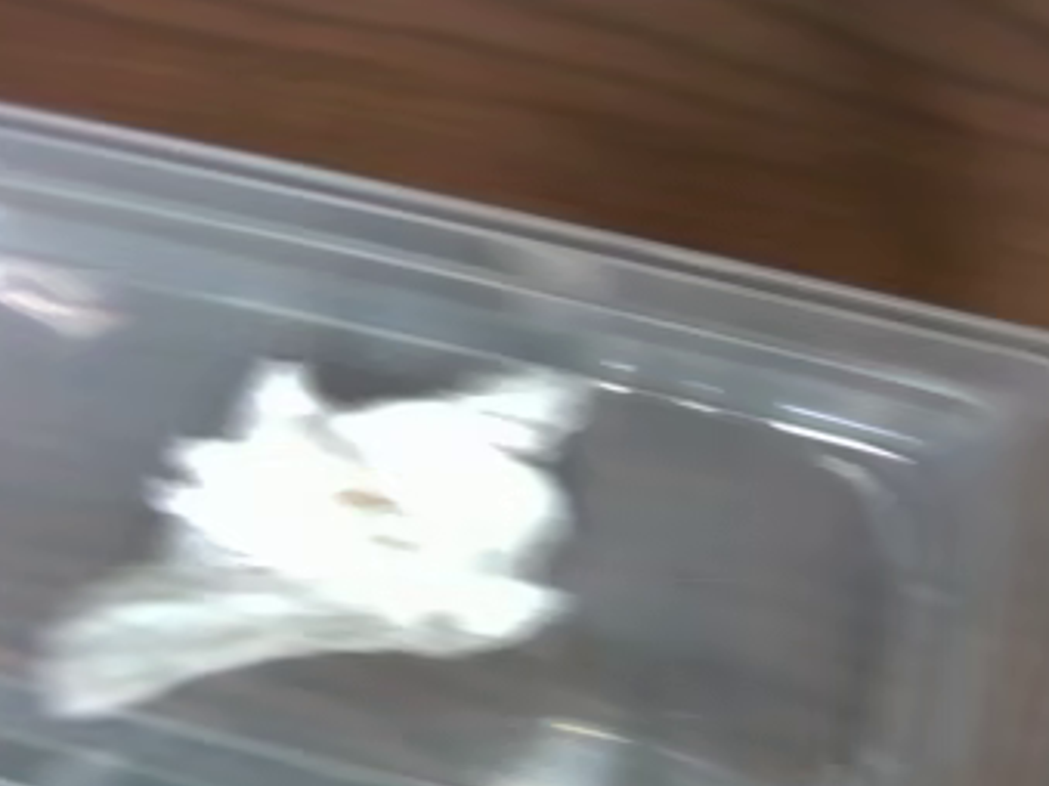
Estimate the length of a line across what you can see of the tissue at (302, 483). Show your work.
Physical size ≈ 7.9 cm
Opposite edges: (282, 364), (331, 654)
Size in pixels = √((331 − 282)² + (654 − 364)²) = 294 px
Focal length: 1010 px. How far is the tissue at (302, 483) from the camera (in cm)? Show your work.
Distance from the camera = focal length × physical size ÷ size in pixels = 1010 × 7.9 ÷ 294 = 27.1 cm
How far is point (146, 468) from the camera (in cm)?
27.4
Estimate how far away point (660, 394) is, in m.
0.263
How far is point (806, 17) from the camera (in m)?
0.275
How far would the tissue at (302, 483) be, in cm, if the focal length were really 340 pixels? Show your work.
Distance from the camera = focal length × physical size ÷ size in pixels = 340 × 7.9 ÷ 294 = 9.1 cm
